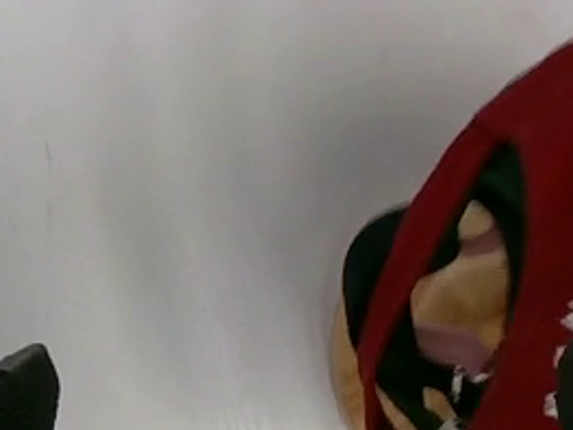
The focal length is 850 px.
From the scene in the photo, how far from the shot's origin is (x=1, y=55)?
1.296 feet

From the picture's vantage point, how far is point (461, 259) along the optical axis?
0.23m

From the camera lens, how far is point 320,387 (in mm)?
387

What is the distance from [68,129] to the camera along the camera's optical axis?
0.39 metres

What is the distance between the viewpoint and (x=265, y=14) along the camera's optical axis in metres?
0.42

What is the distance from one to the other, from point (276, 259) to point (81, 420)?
113 mm

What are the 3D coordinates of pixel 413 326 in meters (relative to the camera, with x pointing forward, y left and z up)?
(0.237, -0.036, -0.032)

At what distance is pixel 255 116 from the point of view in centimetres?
40.6

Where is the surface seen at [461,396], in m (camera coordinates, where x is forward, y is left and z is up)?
(0.225, -0.047, -0.049)

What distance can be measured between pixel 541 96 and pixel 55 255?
0.791ft

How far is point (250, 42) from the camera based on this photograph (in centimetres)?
41.3

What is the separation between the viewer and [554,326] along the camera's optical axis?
0.599 ft

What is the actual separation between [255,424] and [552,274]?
0.734 ft

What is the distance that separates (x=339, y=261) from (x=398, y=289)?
0.560 ft

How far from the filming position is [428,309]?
0.24 m

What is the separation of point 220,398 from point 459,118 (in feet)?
0.59

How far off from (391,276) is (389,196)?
179mm

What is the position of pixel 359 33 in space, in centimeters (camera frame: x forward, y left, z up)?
(42.1, -3.6, 8.8)
